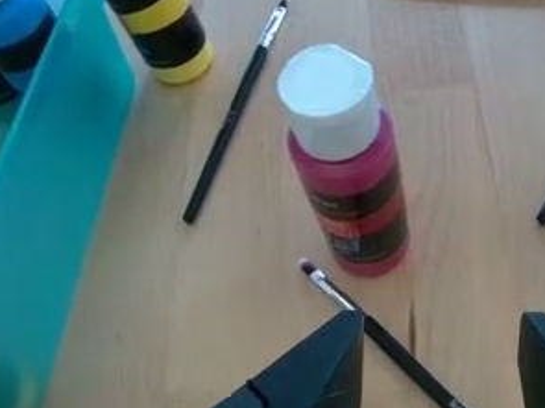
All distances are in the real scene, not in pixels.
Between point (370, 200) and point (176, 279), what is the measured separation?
10.7 centimetres

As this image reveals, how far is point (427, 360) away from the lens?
0.216 m

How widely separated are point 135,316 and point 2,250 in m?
0.057

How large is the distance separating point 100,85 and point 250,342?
0.143 m

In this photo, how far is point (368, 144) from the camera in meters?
0.175

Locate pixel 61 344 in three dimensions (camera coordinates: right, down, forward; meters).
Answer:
(-0.085, 0.058, 0.263)

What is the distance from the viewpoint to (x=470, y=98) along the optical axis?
273 mm

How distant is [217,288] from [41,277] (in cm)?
6.7

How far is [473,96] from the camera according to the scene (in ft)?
0.897

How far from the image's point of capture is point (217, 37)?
33.9 cm

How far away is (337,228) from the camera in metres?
0.209

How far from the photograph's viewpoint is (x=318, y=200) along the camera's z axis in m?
0.197

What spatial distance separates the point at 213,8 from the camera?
35.3 cm

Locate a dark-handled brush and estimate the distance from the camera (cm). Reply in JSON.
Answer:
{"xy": [416, 379], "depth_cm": 21.0}

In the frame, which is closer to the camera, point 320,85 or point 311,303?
point 320,85

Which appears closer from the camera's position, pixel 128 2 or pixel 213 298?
pixel 213 298

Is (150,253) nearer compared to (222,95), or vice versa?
(150,253)

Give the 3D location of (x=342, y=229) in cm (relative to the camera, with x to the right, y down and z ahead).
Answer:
(2.5, 0.9, 20.9)
